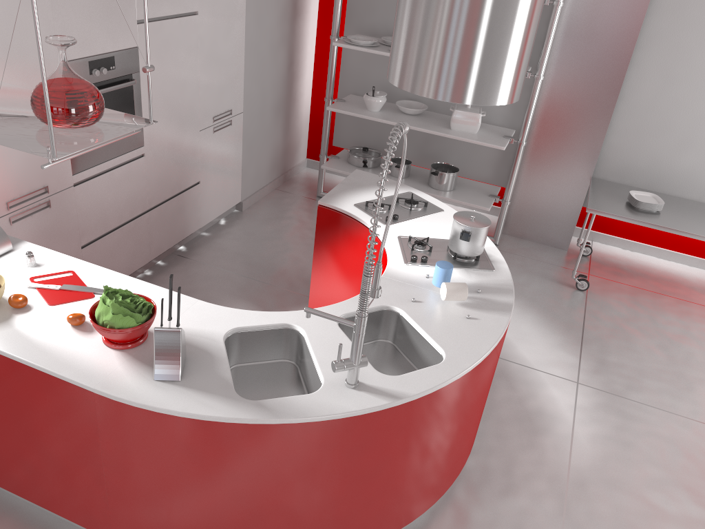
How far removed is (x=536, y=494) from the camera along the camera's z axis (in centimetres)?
295

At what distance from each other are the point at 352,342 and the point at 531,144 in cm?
354

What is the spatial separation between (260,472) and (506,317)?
1.23 meters

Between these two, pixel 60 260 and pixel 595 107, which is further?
pixel 595 107

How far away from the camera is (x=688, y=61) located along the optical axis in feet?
14.5

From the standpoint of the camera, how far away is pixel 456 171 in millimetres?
5137

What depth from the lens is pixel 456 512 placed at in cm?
280

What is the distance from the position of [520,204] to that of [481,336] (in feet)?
9.94

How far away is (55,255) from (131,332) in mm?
816

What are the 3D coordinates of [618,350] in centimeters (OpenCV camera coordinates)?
(178, 57, 408)

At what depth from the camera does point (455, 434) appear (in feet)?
8.29

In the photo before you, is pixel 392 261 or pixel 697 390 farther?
pixel 697 390

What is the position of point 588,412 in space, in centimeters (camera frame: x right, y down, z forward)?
(135, 85, 350)

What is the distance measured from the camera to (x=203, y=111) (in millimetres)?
4296

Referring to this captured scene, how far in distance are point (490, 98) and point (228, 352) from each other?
5.10 ft

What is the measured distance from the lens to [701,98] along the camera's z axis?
4.50m

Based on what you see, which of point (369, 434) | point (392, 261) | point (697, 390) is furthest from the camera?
point (697, 390)

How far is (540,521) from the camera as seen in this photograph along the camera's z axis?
9.22 feet

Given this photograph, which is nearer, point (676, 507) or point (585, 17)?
point (676, 507)

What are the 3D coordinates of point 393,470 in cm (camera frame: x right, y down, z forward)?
(16, 78, 231)

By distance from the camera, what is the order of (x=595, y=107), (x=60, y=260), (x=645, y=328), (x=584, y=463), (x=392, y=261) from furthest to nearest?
(x=595, y=107) > (x=645, y=328) > (x=584, y=463) > (x=392, y=261) > (x=60, y=260)

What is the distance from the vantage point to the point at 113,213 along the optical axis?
12.1ft

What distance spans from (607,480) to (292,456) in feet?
6.06
